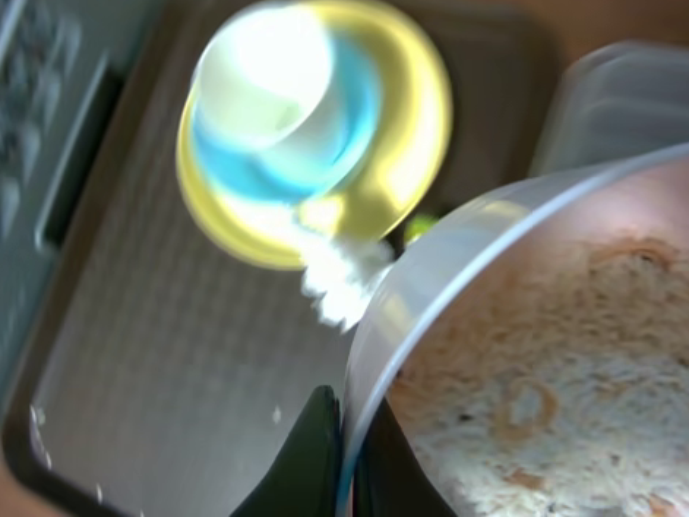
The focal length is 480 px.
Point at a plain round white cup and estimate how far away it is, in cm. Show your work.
Location: (268, 104)
Opposite edges: (196, 103), (333, 80)
Size in the image = sqrt((333 - 196)^2 + (103 - 80)^2) = 139 px
Actual size ≈ 7.6 cm
Distance from the camera = focal length * actual size / size in the image = 480 * 7.6 / 139 = 26.2 cm
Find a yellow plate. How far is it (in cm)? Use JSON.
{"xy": [360, 211], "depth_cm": 30.8}
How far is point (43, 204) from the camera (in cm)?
33.6
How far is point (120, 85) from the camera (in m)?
0.368
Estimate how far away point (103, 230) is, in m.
0.363
